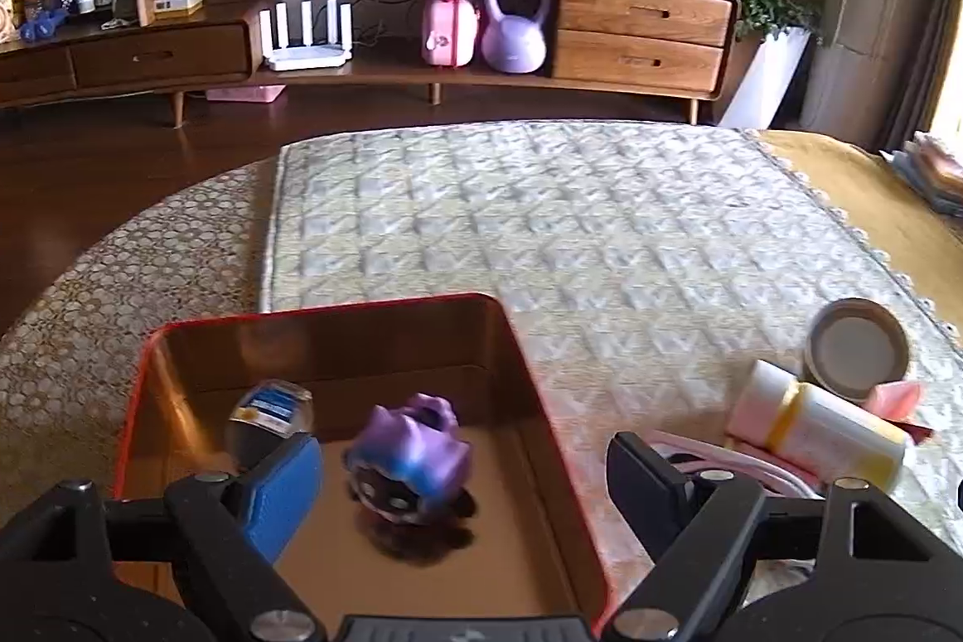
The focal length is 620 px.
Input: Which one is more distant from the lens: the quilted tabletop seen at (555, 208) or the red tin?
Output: the quilted tabletop
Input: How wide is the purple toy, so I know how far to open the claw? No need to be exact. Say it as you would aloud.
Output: five centimetres
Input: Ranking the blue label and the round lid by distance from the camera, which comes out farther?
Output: the round lid
